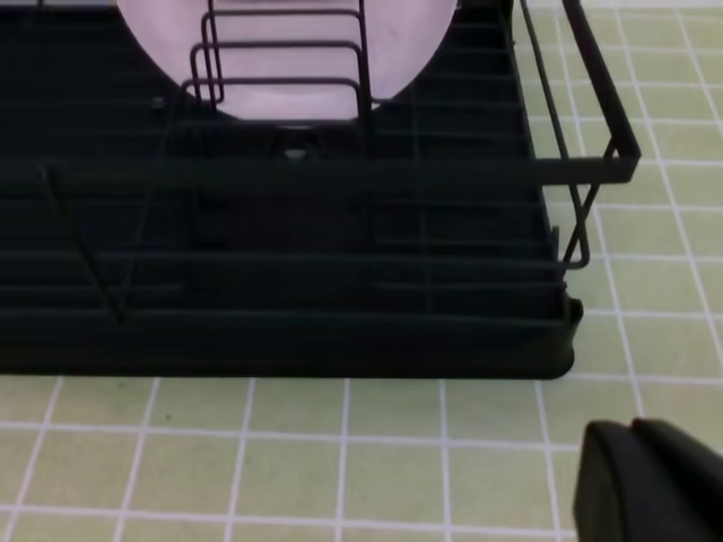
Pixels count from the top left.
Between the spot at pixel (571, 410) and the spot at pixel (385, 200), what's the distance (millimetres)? about 157 millimetres
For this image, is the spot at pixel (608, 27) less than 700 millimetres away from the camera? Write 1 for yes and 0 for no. 1
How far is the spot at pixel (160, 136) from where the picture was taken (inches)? about 17.4 inches
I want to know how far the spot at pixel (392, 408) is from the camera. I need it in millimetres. about 342 millimetres
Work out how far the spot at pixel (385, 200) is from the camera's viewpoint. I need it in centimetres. about 40.6 centimetres
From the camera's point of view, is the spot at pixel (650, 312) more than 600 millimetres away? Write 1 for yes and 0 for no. 0
